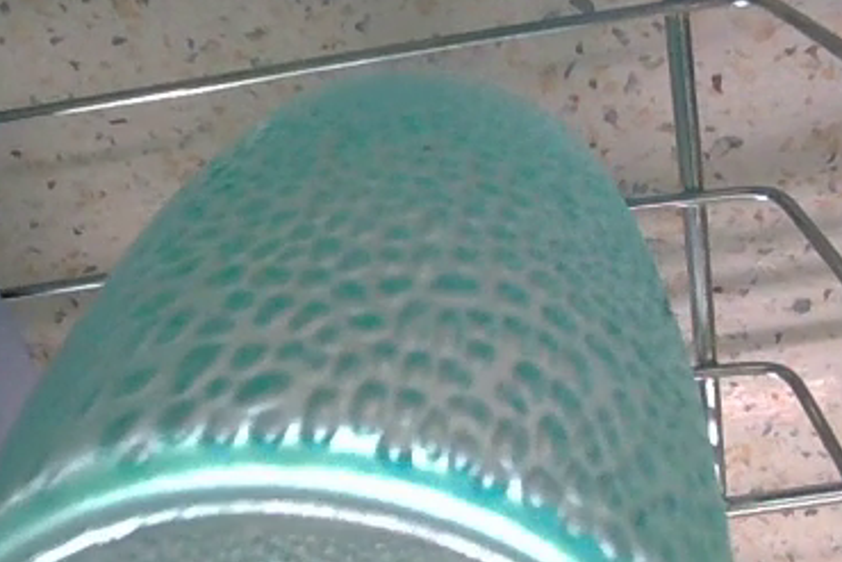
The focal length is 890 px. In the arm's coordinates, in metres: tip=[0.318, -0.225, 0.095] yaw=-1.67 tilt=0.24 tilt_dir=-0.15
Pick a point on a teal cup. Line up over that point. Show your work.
Teal cup: at (372, 390)
Where the gripper would land: (402, 281)
Gap right in the image ≈ -0.002 m
Gap up in the image ≈ 0.033 m, ignoring height (the point only appears below the landing spot because of the viewpoint)
Image right, in the arm's axes = (cos(yaw), sin(yaw)) = (cos(-1.67), sin(-1.67)) = (-0.099, -0.995)
Image up, in the arm's axes = (-sin(yaw), cos(yaw)) = (0.995, -0.099)
Move = gap right × image right + gap up × image up = -0.002 × (-0.099, -0.995) + 0.033 × (0.995, -0.099) = (0.033, -0.001) m
Goal = tip + move = (0.318, -0.225) + (0.033, -0.001) = (0.351, -0.226) m
Distance to move = √(0.033² + (-0.001)²) = 0.033 m
Lined up before the move (within 0.02 m)? 0.033 ≥ 0.02, so no
